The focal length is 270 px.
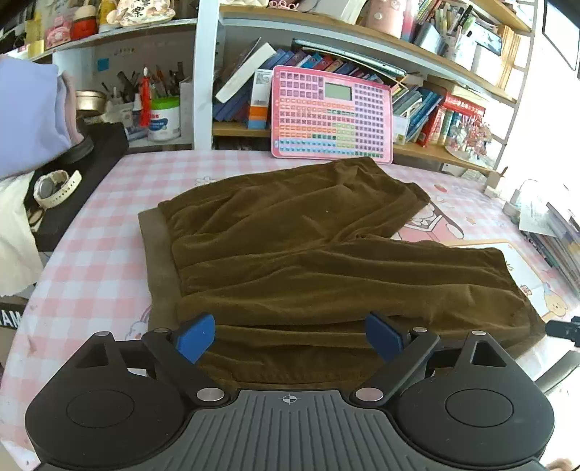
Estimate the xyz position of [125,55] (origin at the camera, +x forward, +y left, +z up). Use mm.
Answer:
(559, 512, 603)

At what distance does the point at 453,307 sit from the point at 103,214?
50.5cm

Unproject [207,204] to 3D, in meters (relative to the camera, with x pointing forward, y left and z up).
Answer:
(0.336, 0.108, 0.059)

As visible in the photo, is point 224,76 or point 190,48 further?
point 190,48

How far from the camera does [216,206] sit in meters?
0.343

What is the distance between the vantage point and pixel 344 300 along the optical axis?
0.849 ft

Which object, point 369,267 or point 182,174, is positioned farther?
point 182,174

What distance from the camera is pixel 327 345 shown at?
0.216 metres

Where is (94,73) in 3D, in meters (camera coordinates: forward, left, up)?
(0.554, 0.629, 0.566)

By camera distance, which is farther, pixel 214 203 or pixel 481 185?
pixel 481 185

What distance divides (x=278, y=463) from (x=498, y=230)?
0.673 m

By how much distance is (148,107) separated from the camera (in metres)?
0.486

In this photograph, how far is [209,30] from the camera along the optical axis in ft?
1.261

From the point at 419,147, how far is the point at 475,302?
59.0 centimetres

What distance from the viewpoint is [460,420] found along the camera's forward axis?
1.71 inches

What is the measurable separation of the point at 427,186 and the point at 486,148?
0.423 m

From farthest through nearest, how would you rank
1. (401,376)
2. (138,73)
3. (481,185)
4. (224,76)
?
(481,185) > (138,73) > (224,76) > (401,376)

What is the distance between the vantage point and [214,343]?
211 millimetres

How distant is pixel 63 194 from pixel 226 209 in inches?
11.05

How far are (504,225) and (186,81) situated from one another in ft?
2.788

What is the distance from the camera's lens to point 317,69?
0.555 m

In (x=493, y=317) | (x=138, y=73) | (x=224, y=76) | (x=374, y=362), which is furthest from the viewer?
(x=138, y=73)

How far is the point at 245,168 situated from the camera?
50.6 cm
